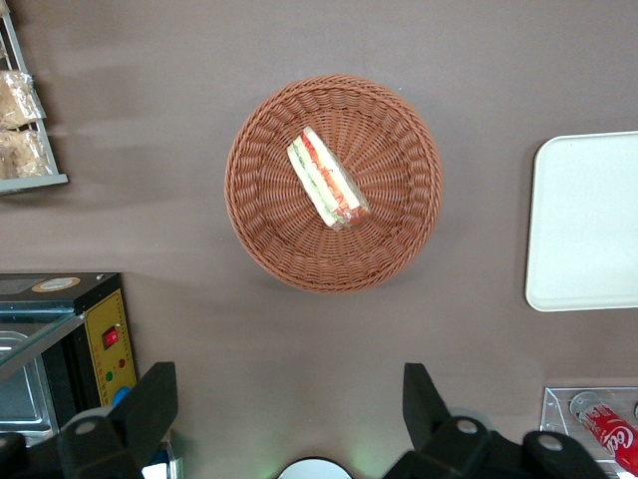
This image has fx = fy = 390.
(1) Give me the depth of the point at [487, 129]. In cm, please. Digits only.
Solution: 54.5
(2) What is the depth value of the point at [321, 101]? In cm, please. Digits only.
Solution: 51.5
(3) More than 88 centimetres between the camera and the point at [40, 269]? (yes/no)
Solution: no
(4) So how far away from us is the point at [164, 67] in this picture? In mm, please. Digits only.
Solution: 541
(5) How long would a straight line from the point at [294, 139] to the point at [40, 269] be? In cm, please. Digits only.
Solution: 47.0
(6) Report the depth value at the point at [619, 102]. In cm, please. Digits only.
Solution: 52.9
